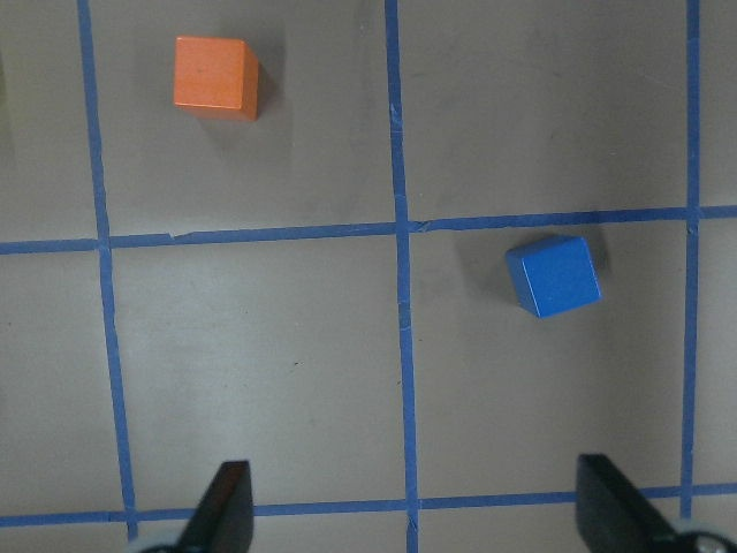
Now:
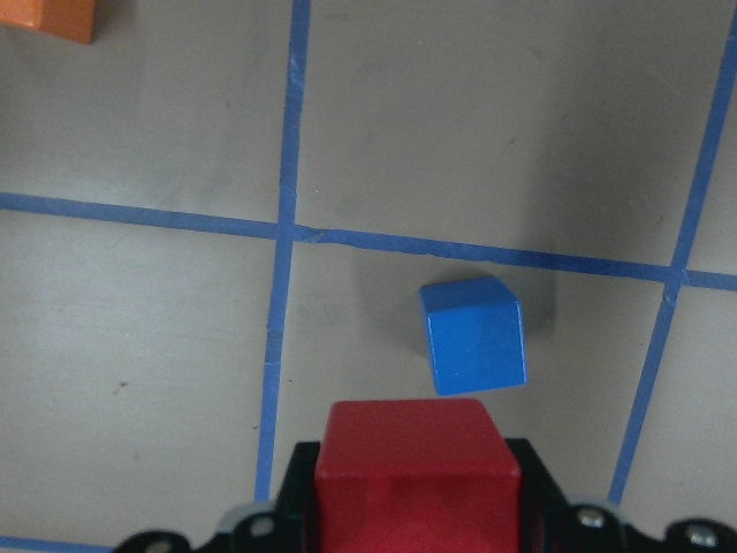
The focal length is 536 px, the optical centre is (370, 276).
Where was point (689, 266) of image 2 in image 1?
[701, 204]
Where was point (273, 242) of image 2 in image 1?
[394, 236]
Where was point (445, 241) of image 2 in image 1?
[517, 215]
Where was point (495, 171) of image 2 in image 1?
[544, 159]
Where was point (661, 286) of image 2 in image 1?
[684, 222]
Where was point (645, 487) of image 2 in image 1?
[710, 386]
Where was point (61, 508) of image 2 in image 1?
[255, 475]
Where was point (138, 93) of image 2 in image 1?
[291, 148]
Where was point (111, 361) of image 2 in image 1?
[285, 346]
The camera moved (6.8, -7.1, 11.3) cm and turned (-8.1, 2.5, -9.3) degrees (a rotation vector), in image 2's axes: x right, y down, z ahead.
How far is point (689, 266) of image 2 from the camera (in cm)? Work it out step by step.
In image 1: (701, 204)
Lens distortion: small
Without the rotation = (701, 204) rotated by (8.1, -2.5, 9.3) degrees = (690, 181)
Shift in y = 181 - 266 = -85 px
Pixels from centre = 181 - 276 = -95 px
Depth = (focal length * move down - pixels from centre * move ahead) / shift = (536 * (-7.1) - (-95) * 11.3) / (-85) = (-3805.6 - (-1073.5)) / (-85) = -2732.1 / (-85) = 32.1 cm
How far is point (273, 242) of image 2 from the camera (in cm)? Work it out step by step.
In image 1: (394, 236)
Lens distortion: small
Without the rotation = (394, 236) rotated by (8.1, -2.5, 9.3) degrees = (383, 162)
Shift in x = 383 - 273 = 110 px
Pixels from centre = 383 - 370 = 13 px
Depth = (focal length * move right - pixels from centre * move ahead) / shift = (536 * 6.8 - 13 * 11.3) / 110 = (3644.8 - 146.9) / 110 = 3497.9 / 110 = 31.8 cm
